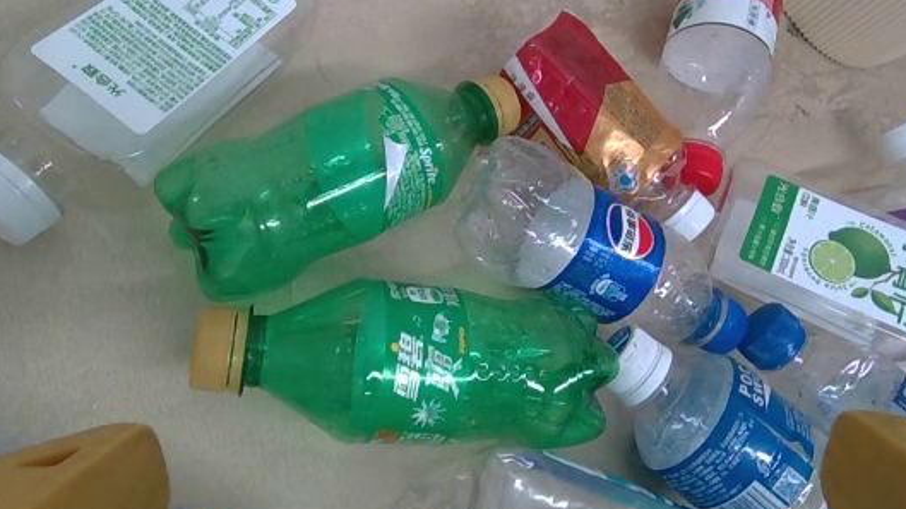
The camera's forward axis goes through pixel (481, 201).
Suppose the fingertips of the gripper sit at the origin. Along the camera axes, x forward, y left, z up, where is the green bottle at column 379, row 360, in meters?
[0.136, 0.036, -0.020]

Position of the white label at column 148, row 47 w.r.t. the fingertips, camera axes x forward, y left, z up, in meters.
[0.170, 0.133, 0.095]

